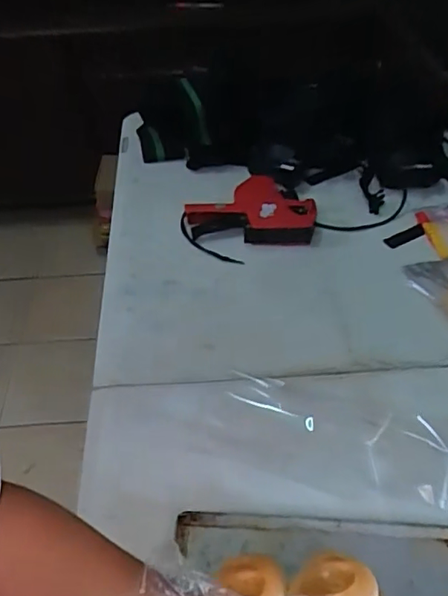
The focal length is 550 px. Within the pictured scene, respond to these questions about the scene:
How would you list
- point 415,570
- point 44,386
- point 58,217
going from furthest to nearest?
point 58,217
point 44,386
point 415,570

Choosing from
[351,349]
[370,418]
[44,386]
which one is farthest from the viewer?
[44,386]

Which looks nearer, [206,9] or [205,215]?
[205,215]

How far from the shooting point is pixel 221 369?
0.706 meters

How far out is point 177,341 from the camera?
74.5cm

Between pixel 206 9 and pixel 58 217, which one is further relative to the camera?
pixel 58 217

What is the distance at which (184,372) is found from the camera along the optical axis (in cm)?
70.4

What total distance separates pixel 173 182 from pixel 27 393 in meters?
0.869

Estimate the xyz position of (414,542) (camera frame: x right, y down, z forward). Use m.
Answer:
(0.195, 0.250, 0.560)

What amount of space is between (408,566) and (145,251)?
58.1 cm

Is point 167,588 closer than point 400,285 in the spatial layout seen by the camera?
Yes

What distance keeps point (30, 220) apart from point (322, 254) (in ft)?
5.223

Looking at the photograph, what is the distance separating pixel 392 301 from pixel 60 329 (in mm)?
1217

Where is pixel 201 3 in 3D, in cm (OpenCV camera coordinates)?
(-6.7, -88.0, 163.8)

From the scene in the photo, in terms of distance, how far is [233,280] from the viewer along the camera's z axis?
83.3 cm

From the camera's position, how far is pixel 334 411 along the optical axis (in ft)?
2.115

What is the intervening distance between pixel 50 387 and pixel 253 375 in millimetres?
1041

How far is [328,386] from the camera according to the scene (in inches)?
26.73

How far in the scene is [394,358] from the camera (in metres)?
0.717

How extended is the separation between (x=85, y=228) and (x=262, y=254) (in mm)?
1351

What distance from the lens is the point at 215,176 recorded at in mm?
1021

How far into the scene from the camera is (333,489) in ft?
1.846

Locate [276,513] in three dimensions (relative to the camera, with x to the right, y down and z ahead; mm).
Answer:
(54, 225, 570)
